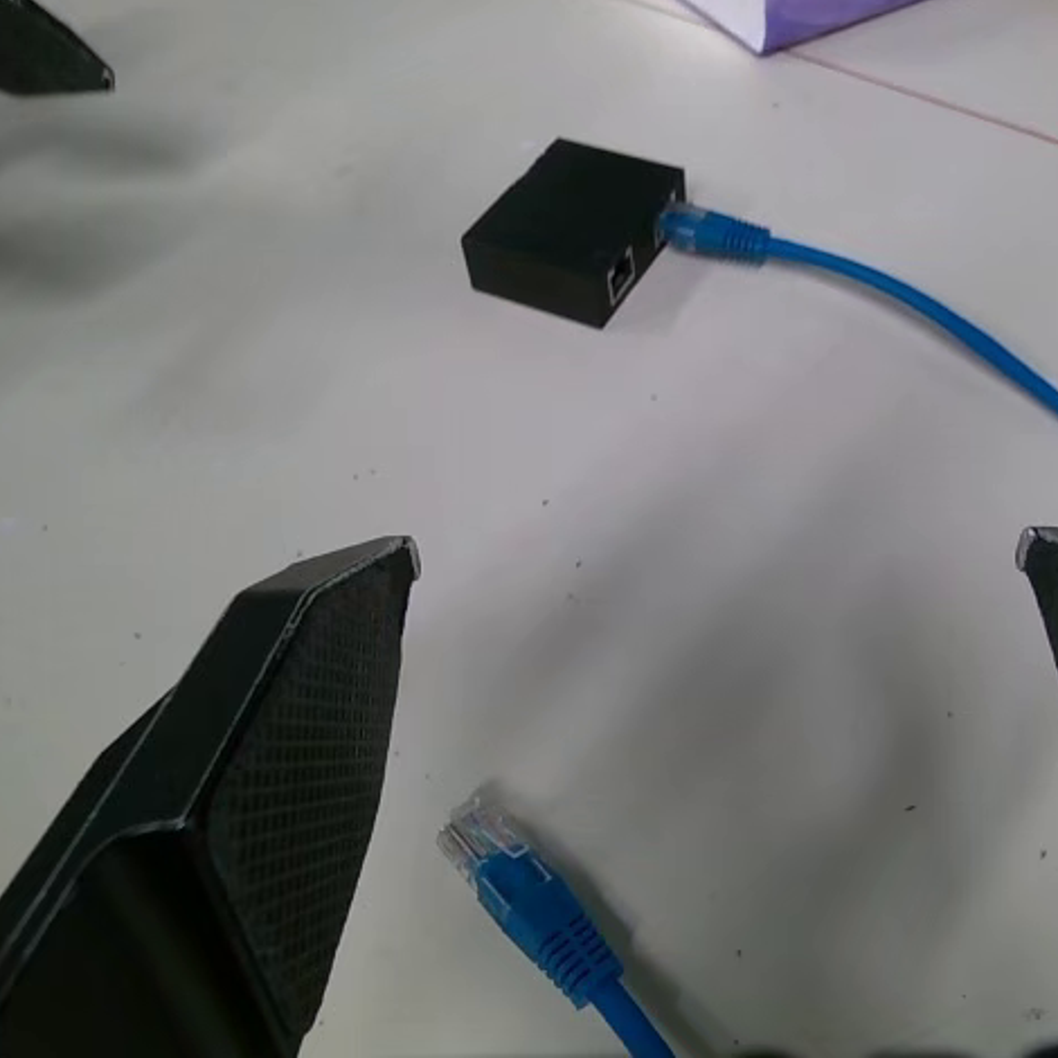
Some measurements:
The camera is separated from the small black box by two hundred thirty-six millimetres.
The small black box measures forty-six millimetres across.
